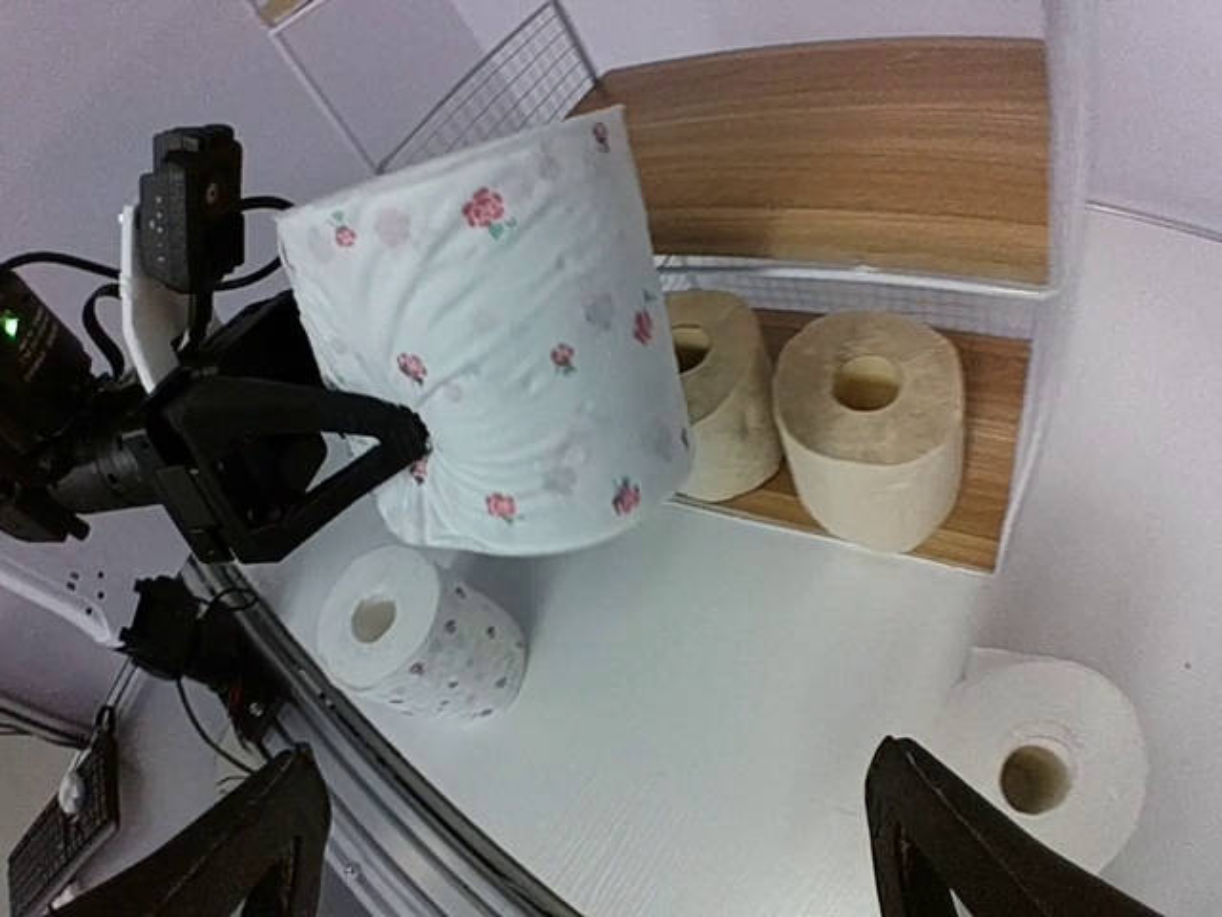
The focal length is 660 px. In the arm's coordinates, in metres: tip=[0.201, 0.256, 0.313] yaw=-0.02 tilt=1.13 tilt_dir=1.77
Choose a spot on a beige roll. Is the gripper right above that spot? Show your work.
Beige roll: pixel (867, 386)
Spot straight below the gripper: (820, 831)
Error right in the image ≈ 0.080 m
Error up in the image ≈ 0.226 m
Image right, in the arm's axes = (cos(yaw), sin(yaw)) = (cos(-0.02), sin(-0.02)) = (1.000, -0.020)
Image up, in the arm's axes = (-sin(yaw), cos(yaw)) = (0.020, 1.000)
Move = error right * image right + error up * image up = 0.080 * (1.000, -0.020) + 0.226 * (0.020, 1.000) = (0.085, 0.224) m
Target = tip + move = (0.201, 0.256) + (0.085, 0.224) = (0.286, 0.480) m
Distance to move = sqrt(0.085^2 + 0.224^2) = 0.240 m
Lined up (within 0.02 m)? 0.240 >= 0.02, so no
